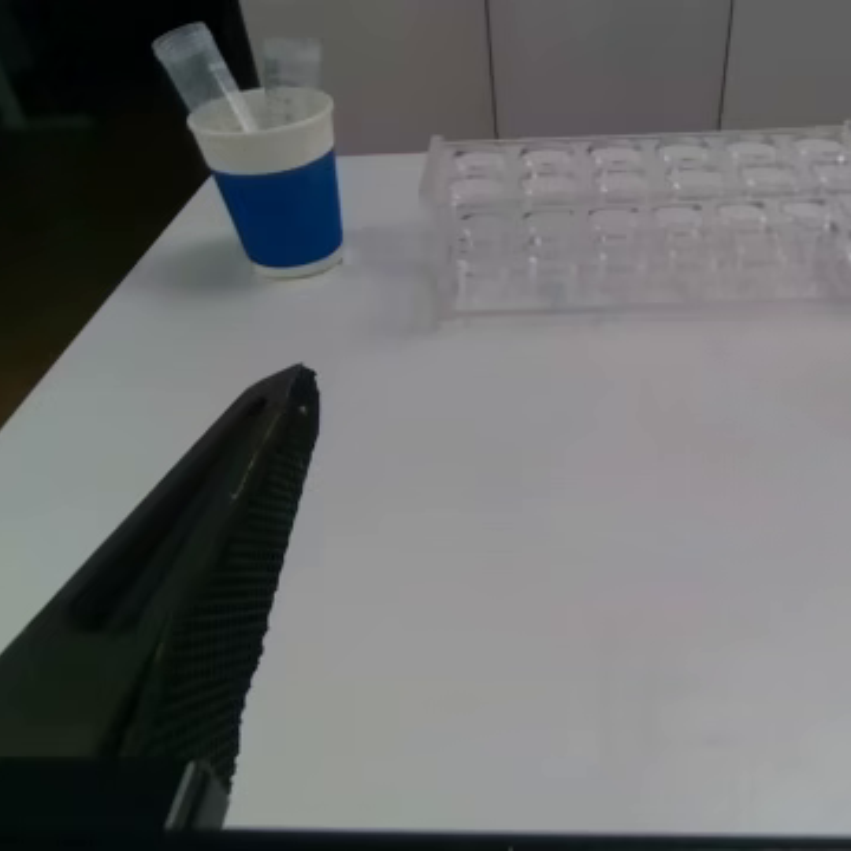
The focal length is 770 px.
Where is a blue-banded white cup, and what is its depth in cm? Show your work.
Pixel: (270, 164)
Opposite edges: (221, 189), (336, 180)
Span in the image = √((336 − 221)² + (189 − 180)²) = 115 px
Actual span ≈ 6.3 cm
Depth = focal length × actual span ÷ span in the image = 770 × 6.3 ÷ 115 = 42.2 cm
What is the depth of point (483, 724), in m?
0.243
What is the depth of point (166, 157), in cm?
267.4
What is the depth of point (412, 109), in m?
1.257
